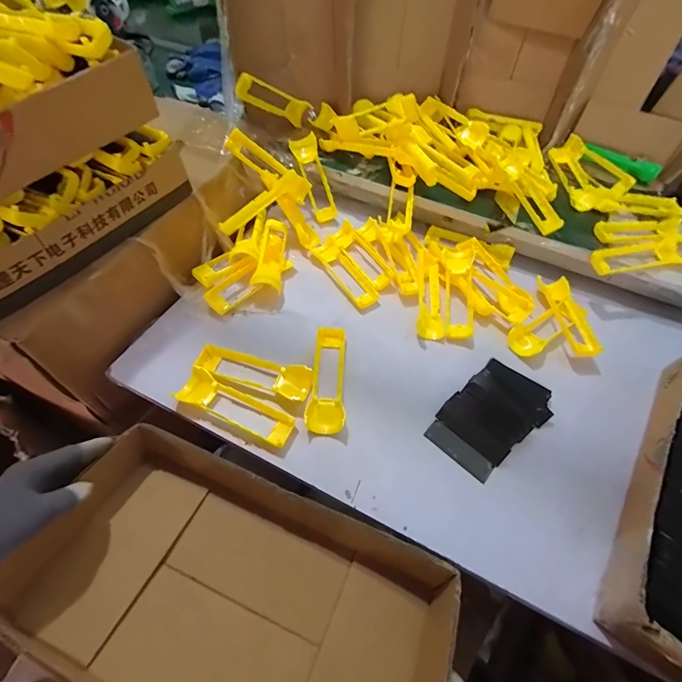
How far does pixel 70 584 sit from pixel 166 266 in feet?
1.358

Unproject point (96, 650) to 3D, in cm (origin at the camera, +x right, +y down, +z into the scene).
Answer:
(-23.7, 30.0, 35.6)

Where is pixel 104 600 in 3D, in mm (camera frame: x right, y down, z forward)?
(-249, 272, 386)

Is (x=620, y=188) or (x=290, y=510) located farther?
(x=620, y=188)

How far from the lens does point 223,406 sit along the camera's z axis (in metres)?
0.500

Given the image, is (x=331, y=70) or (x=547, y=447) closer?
(x=547, y=447)

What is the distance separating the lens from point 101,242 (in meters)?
0.478

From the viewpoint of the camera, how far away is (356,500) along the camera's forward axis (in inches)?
17.32

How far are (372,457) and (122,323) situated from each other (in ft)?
1.300

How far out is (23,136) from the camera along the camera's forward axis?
1.239ft

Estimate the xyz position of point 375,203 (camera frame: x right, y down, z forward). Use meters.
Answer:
(0.071, -0.285, 0.759)

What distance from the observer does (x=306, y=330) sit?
1.948 ft

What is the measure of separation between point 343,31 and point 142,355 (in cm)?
70.7

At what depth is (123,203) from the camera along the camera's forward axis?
0.480 metres

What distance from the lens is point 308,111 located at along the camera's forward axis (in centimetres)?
79.2

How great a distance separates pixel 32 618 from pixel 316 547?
28.8cm

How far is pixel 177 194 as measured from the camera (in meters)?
0.558

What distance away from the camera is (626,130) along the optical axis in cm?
78.9

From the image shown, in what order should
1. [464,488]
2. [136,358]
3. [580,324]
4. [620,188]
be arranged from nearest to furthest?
[464,488], [136,358], [580,324], [620,188]

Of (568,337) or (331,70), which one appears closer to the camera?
(568,337)

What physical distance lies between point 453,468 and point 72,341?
0.519 m

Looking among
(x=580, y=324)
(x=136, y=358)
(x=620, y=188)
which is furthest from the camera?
(x=620, y=188)

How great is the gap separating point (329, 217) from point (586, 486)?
0.615m
